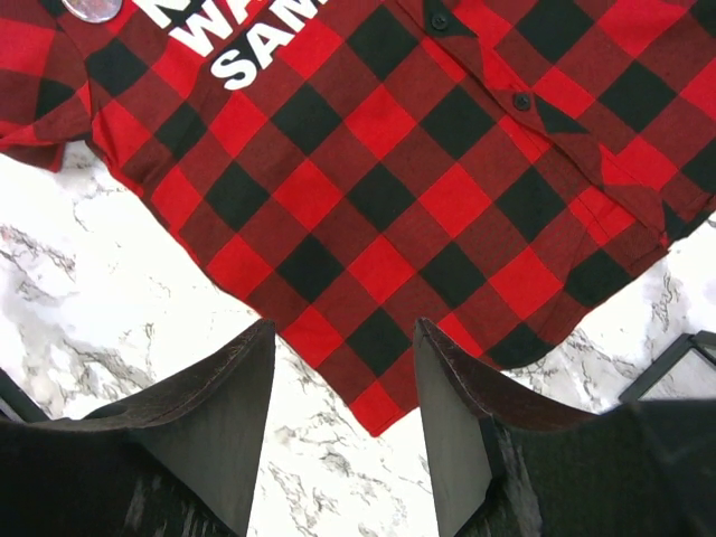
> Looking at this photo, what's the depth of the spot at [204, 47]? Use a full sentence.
The estimated depth of the spot at [204, 47] from the camera is 33.5 centimeters.
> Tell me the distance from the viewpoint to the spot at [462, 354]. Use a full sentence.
Along the camera's viewing axis, the spot at [462, 354] is 10.9 centimeters out.
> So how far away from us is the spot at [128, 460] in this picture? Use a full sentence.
In this image, the depth of the spot at [128, 460] is roughly 5.6 centimeters.
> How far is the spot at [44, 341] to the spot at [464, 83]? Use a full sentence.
Going straight from the spot at [44, 341] to the spot at [464, 83] covers 40.6 centimeters.
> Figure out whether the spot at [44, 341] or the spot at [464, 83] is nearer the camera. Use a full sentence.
Between the spot at [464, 83] and the spot at [44, 341], the one that comes first in depth is the spot at [464, 83].
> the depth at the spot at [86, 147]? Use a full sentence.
The camera depth at the spot at [86, 147] is 36.2 centimeters.
